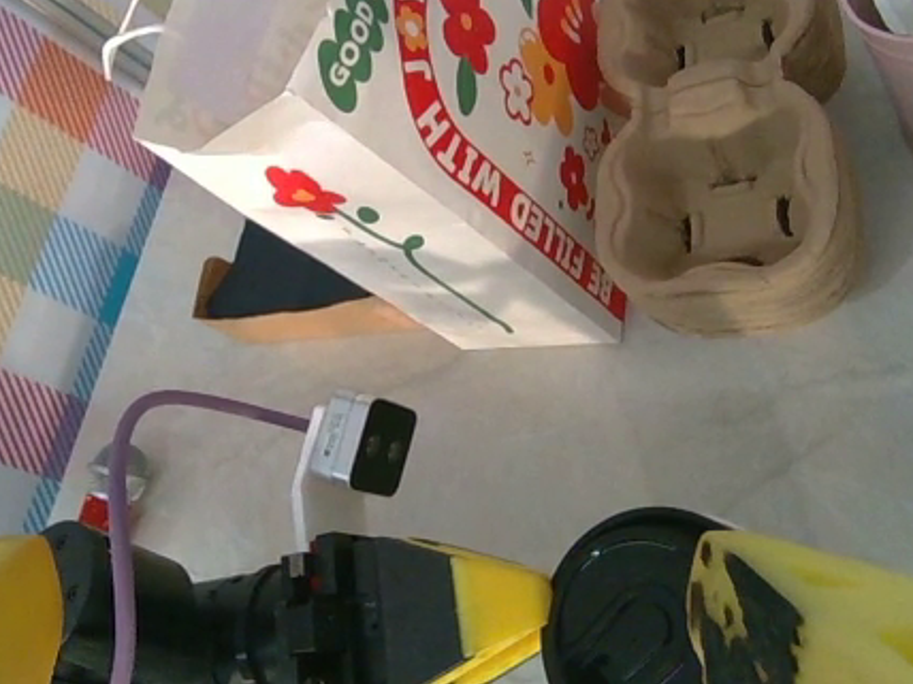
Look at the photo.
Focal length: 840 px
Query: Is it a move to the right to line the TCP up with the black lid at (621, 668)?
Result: yes
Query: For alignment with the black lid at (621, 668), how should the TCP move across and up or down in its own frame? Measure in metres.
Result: right by 0.086 m; down by 0.174 m
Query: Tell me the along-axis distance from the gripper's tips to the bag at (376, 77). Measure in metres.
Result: 0.263 m
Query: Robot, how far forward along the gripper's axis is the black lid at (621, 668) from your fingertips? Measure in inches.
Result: 4.8 in
